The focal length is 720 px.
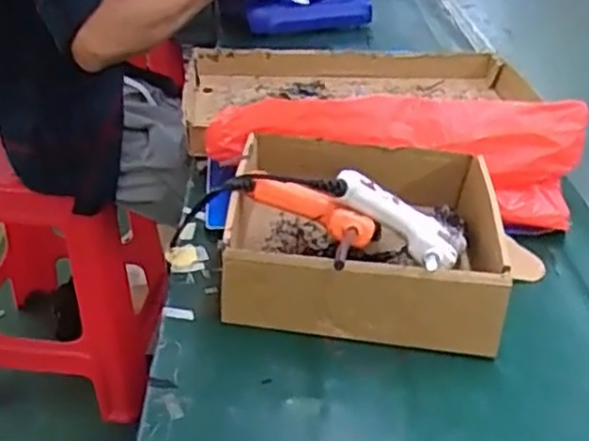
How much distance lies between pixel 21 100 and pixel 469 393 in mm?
803

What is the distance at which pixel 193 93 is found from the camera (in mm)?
870

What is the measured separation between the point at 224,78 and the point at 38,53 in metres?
0.266

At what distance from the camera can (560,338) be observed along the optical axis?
1.841 feet

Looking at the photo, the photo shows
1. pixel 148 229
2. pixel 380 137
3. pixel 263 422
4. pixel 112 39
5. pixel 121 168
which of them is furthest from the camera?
pixel 148 229

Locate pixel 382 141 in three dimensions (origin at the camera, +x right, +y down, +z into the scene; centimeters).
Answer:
(7.9, -7.1, 65.2)

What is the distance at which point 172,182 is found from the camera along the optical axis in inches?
44.40

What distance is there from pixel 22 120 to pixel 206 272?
59.7cm

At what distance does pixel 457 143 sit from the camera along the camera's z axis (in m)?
0.652

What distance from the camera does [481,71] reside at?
37.60 inches

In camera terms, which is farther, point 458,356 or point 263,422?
point 458,356

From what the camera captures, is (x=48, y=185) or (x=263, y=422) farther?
(x=48, y=185)

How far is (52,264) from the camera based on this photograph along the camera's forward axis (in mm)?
1538

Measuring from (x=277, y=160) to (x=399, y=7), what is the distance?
72.5cm

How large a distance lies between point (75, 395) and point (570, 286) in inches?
40.56

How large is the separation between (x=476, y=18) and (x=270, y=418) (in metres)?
0.936

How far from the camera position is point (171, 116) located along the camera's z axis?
3.747ft

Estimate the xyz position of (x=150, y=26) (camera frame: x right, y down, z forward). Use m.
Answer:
(-0.185, -0.250, 0.923)

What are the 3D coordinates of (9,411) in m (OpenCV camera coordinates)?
(-0.557, 0.374, 1.389)

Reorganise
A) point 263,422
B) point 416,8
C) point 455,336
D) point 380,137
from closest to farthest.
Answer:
point 263,422
point 455,336
point 380,137
point 416,8

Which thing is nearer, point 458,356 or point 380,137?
point 458,356

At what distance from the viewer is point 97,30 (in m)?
0.882

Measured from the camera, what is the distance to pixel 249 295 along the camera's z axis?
533 mm
